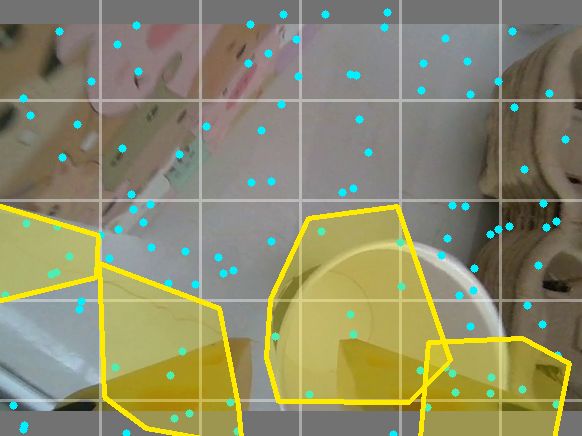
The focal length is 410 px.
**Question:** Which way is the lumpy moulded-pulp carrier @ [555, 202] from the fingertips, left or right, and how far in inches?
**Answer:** 5.1 right

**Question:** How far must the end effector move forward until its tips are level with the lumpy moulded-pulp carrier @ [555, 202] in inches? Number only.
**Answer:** 4.6

